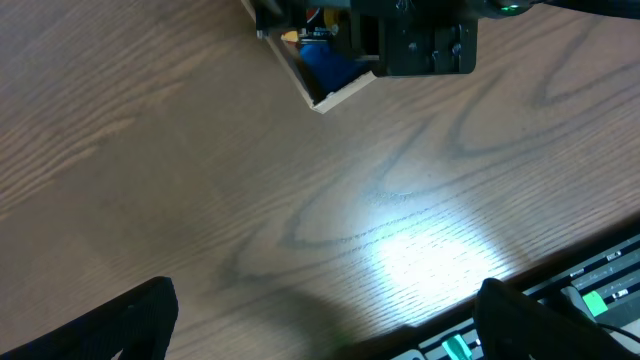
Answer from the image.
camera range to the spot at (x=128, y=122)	0.381 metres
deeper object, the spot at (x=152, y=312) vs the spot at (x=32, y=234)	the spot at (x=32, y=234)
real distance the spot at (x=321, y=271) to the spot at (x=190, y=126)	0.227 metres
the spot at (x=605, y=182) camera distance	0.333 metres
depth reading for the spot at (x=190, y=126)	0.374 metres
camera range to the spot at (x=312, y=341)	0.396 metres
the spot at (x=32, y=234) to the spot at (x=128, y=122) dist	0.207 metres
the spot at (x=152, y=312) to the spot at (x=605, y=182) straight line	0.421 metres
